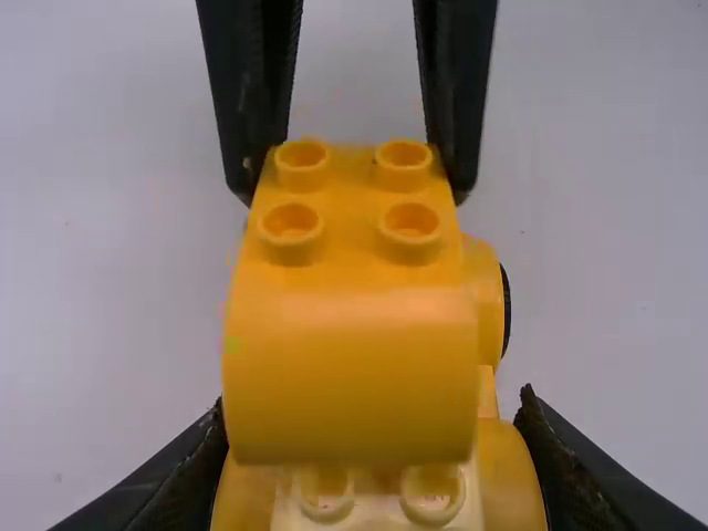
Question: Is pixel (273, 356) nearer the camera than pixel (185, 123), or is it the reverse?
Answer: Pixel (273, 356).

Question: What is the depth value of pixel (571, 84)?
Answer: 8.1 inches.

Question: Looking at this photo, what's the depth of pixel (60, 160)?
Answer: 7.0 inches.

